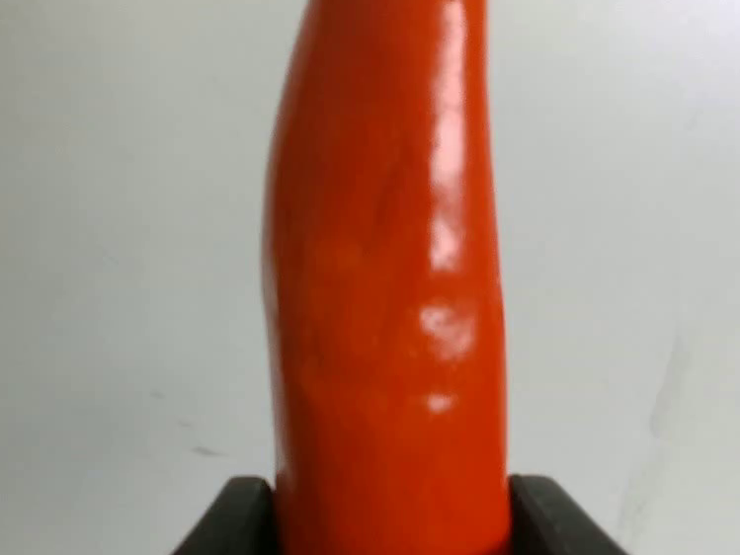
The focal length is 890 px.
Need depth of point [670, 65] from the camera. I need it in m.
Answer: 0.159 m
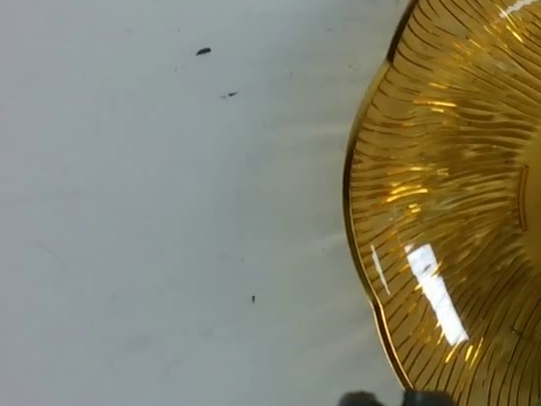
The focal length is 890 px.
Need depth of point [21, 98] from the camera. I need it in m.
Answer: 0.392 m
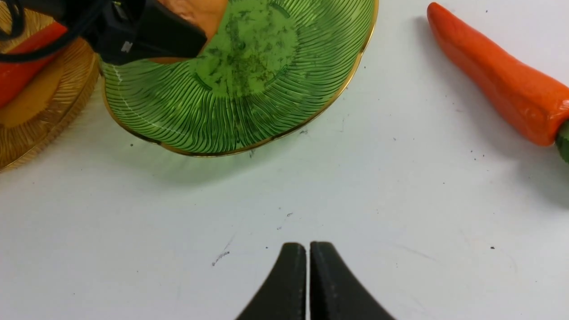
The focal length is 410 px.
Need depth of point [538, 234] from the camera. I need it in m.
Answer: 0.272 m
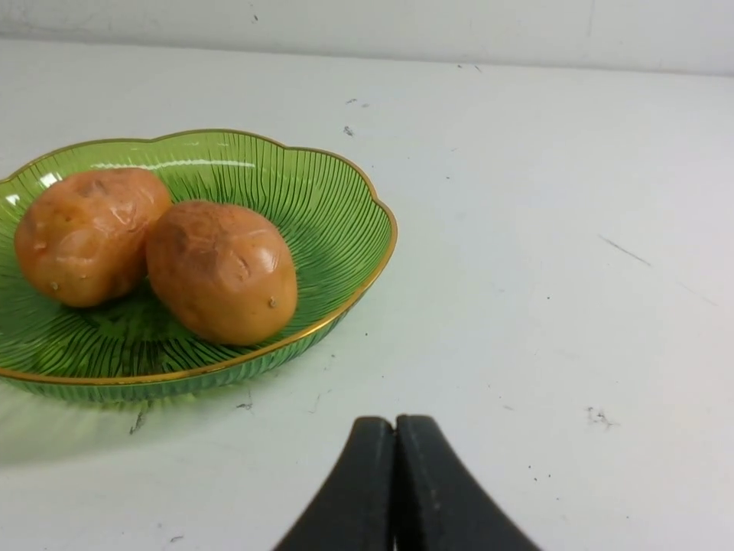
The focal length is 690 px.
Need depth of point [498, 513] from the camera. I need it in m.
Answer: 0.084 m
